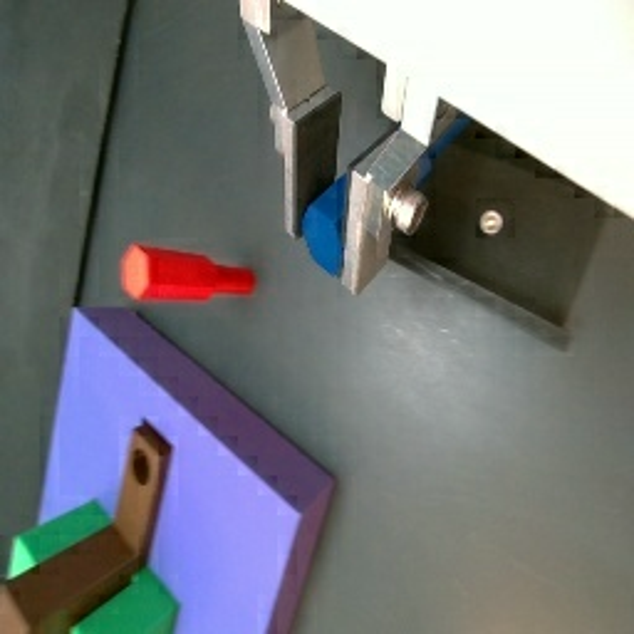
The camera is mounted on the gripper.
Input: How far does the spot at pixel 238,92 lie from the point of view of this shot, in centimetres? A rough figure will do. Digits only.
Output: 30
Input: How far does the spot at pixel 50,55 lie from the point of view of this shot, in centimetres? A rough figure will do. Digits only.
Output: 34
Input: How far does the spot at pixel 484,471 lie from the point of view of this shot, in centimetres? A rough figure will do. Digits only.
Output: 22
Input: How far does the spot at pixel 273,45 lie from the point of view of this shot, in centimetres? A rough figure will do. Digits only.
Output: 12
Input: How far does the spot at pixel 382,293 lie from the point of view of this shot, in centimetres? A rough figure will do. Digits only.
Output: 25
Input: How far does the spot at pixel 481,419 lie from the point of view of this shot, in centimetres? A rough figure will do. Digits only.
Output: 22
